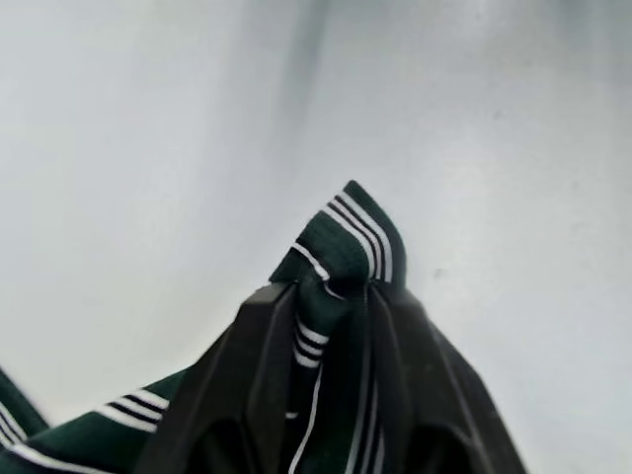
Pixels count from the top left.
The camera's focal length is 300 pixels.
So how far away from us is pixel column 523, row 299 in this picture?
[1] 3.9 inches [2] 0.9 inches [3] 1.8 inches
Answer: [1]
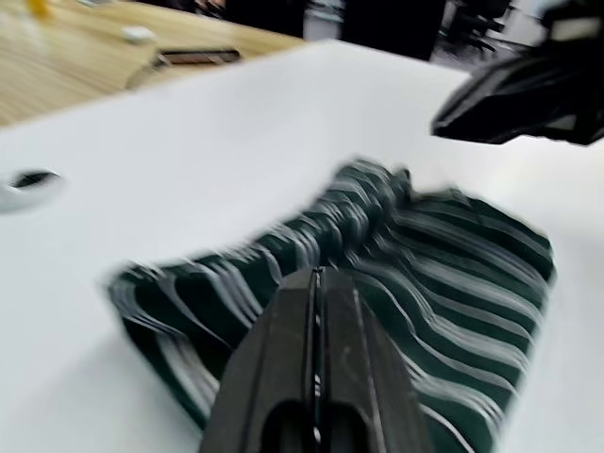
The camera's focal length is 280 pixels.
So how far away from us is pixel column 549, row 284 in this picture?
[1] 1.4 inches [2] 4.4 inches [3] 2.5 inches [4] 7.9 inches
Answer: [4]
